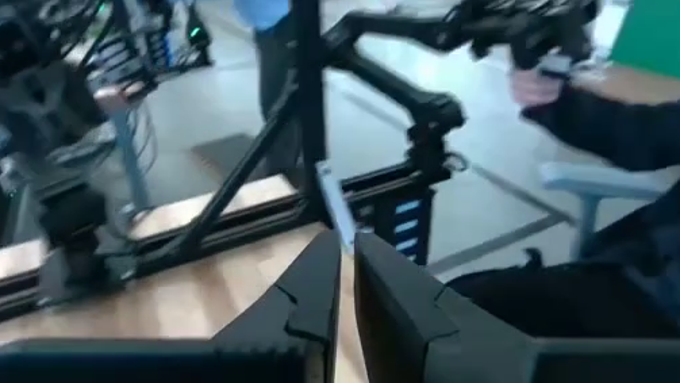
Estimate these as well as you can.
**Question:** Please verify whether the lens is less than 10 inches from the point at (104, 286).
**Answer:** No

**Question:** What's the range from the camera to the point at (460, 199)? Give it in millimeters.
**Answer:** 2041 millimeters

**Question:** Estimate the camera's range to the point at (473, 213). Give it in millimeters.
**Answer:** 1948 millimeters

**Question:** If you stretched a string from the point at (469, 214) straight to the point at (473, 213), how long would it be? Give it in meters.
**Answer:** 0.018 meters

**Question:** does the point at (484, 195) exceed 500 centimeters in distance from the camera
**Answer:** No

